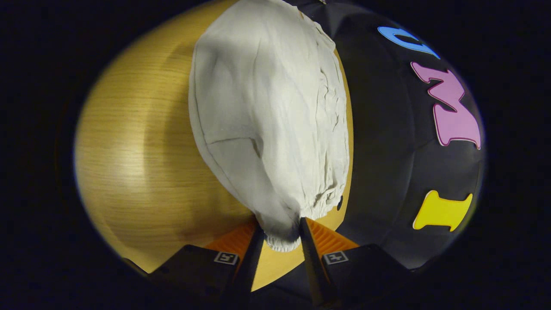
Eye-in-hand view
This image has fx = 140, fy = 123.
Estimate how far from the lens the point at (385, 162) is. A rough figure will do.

about 14 inches

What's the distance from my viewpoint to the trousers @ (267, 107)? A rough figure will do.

about 4 inches

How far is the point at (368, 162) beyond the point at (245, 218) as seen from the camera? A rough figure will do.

about 12 inches

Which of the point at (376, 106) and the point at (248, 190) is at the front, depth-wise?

the point at (248, 190)

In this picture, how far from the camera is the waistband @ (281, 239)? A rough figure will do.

about 4 inches

